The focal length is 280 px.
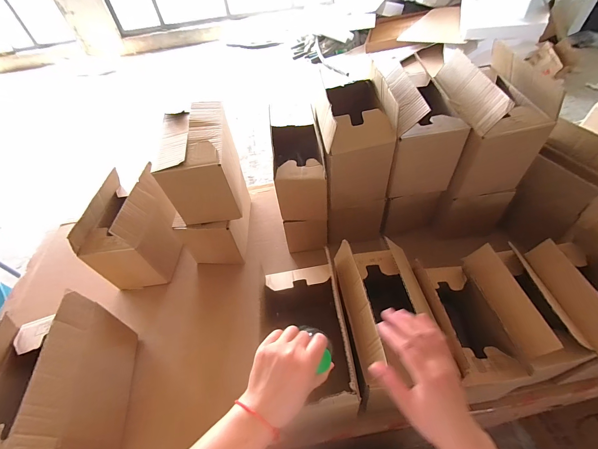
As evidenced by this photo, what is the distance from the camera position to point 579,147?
0.639m

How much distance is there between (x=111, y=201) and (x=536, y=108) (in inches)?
37.05

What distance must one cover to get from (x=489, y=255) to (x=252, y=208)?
624 mm

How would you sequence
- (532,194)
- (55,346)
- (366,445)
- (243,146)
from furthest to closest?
1. (243,146)
2. (366,445)
3. (532,194)
4. (55,346)

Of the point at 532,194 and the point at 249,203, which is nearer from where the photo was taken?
the point at 532,194

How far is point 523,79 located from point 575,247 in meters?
0.334

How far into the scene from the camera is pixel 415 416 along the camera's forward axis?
0.311 meters

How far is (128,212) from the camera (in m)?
0.624

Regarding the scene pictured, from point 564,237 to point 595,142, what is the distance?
8.39 inches

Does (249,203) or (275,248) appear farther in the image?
(249,203)

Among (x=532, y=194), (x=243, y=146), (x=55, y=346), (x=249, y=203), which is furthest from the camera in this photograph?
(x=243, y=146)

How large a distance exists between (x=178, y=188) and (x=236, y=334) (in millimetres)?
349

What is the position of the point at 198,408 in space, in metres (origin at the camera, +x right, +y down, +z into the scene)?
(-0.203, 0.373, 0.577)

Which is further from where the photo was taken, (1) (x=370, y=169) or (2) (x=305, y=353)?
(1) (x=370, y=169)

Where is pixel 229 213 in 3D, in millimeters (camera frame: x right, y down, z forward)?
(-151, -24, 620)

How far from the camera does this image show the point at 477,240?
2.524 ft

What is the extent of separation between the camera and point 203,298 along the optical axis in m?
0.710

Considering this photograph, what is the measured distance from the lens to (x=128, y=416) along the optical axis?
548 mm

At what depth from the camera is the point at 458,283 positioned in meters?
0.508

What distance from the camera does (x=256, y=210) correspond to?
0.869m

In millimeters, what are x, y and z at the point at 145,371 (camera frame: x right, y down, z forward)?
(-327, 312, 605)

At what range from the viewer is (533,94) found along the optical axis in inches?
20.71

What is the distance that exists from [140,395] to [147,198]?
424mm
